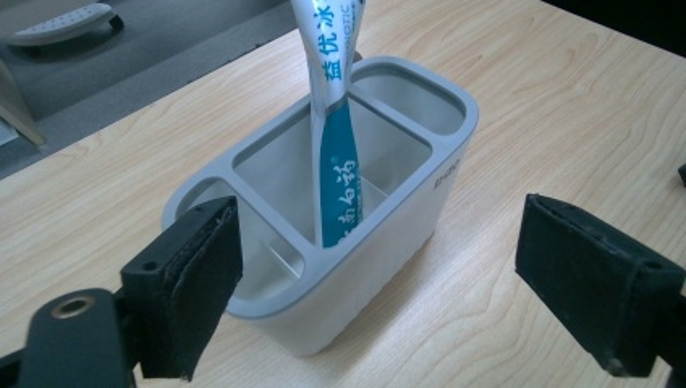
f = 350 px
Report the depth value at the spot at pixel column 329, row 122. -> Roughly 6in.
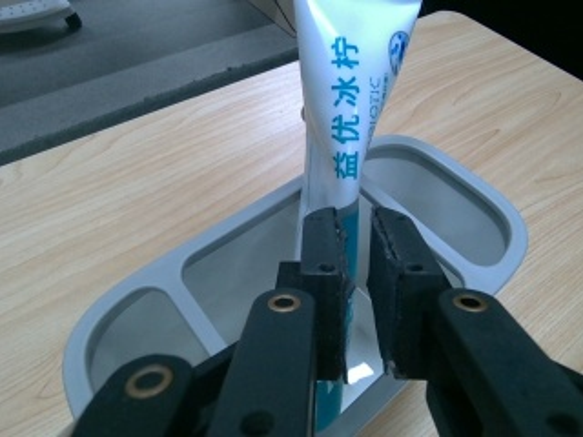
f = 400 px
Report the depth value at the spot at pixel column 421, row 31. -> Roughly 17in.
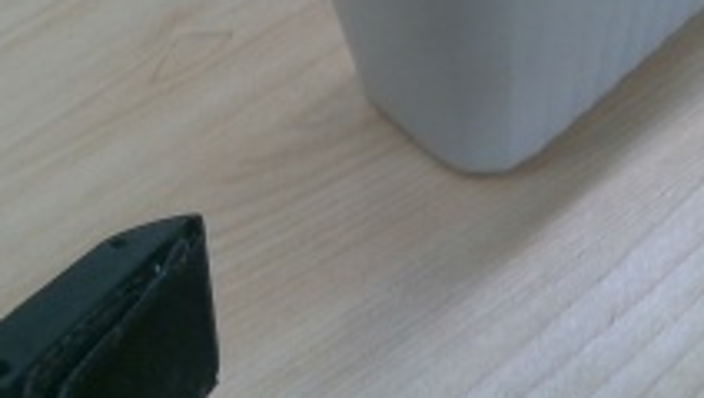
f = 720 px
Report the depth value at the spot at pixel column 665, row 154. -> Roughly 8in.
